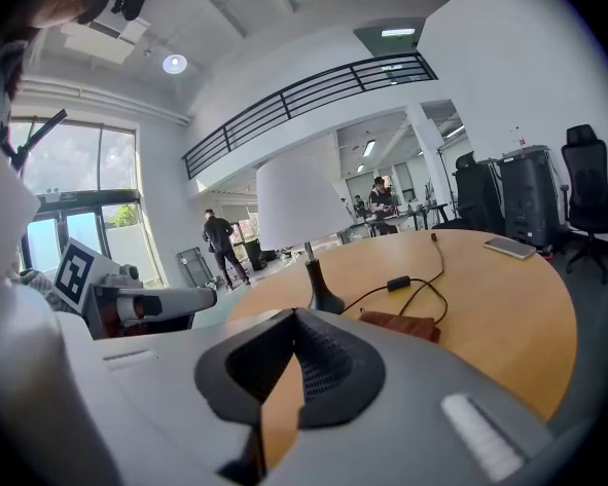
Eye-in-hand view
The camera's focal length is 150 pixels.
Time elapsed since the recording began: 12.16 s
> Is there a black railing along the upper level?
Yes, a black railing runs along the upper level.
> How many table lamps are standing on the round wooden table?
One.
> Give the depth of the spot at (233, 170) relative to the camera. Use inches.
109.6 in.
> Could you check which is nearer to the camera, the lamp seen at (297, 206) or the spot at (247, 306)?
The lamp seen at (297, 206).
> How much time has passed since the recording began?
12.16 s
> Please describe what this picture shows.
A gripper is held in front of a round wooden table with a white-shaded lamp on it, in a bright, high-ceilinged workspace with people and office chairs in the background.
